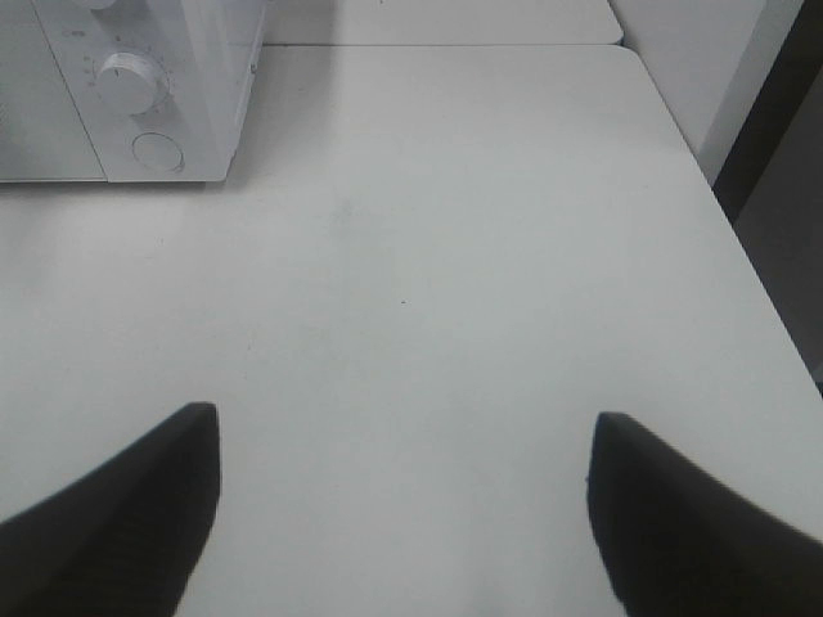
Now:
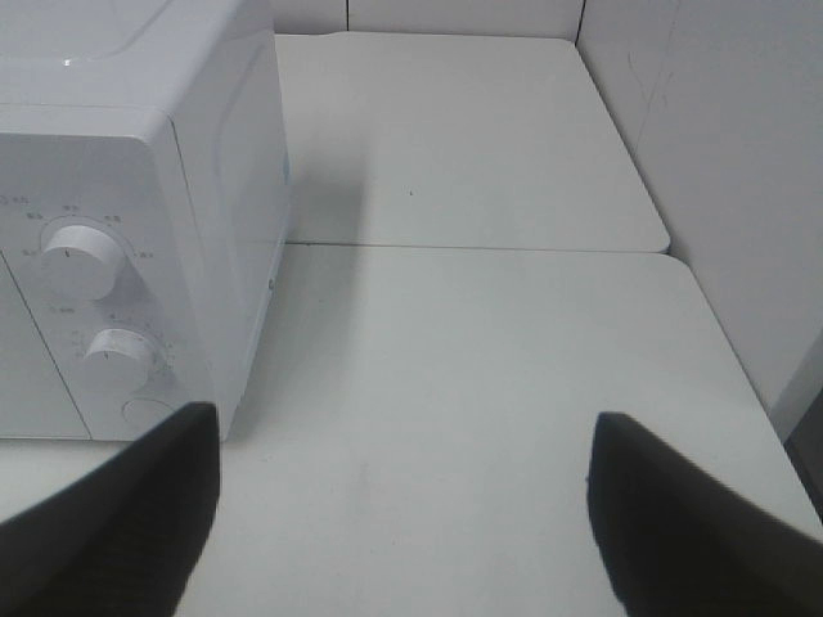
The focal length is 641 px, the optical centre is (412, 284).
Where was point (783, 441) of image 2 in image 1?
[713, 186]
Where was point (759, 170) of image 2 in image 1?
out of view
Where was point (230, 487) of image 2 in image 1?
[232, 219]
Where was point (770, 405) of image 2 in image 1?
[698, 148]
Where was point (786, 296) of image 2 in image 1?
[714, 46]
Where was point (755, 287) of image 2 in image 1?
[691, 49]
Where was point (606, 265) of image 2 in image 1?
[563, 55]
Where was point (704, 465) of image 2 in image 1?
[638, 195]
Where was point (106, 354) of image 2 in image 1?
[116, 70]
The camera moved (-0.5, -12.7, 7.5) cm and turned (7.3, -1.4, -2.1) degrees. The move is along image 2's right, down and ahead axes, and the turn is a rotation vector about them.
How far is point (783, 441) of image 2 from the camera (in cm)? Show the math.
In image 1: (713, 186)
Lens distortion: small
Without the rotation = (713, 186) rotated by (-7.3, 1.4, 2.1) degrees = (731, 279)
Parallax in y = 279 - 441 = -162 px
Pixels from centre = 279 - 284 = -5 px
Depth = (focal length * move down - pixels from centre * move ahead) / parallax = (641 * (-12.7) - (-5) * 7.5) / (-162) = (-8140.7 - (-37.5)) / (-162) = -8103.2 / (-162) = 50.0 cm
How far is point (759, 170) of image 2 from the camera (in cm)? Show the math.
In image 1: out of view, so can't triangulate
Estimated depth: about 50.8 cm
